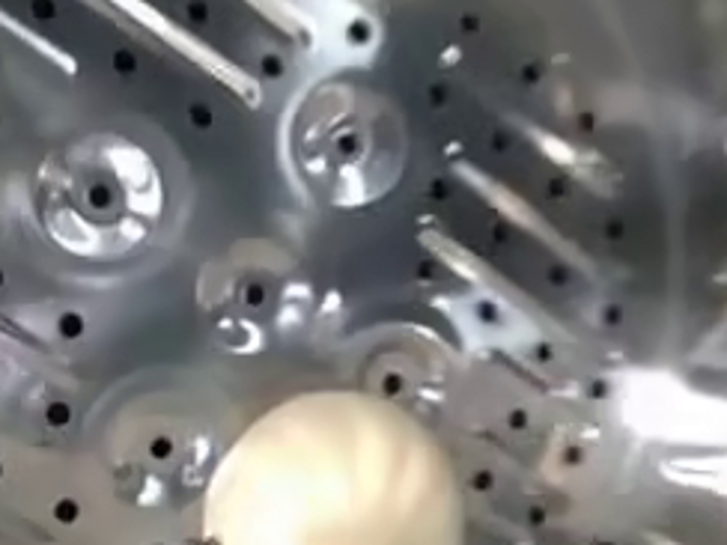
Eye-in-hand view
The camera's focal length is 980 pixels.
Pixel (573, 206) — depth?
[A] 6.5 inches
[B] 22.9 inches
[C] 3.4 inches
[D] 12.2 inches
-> [D] 12.2 inches
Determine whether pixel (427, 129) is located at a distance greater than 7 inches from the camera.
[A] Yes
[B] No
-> [A] Yes
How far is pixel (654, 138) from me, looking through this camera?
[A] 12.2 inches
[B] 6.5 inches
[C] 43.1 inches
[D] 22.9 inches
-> [A] 12.2 inches
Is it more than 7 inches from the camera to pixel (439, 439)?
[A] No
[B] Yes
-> [B] Yes
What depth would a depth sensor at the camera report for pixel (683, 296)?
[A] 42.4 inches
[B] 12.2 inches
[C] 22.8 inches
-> [B] 12.2 inches
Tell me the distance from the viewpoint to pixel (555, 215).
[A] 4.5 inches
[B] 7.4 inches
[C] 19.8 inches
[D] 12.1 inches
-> [D] 12.1 inches
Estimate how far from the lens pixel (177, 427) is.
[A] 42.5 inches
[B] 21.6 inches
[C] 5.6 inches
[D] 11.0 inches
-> [D] 11.0 inches
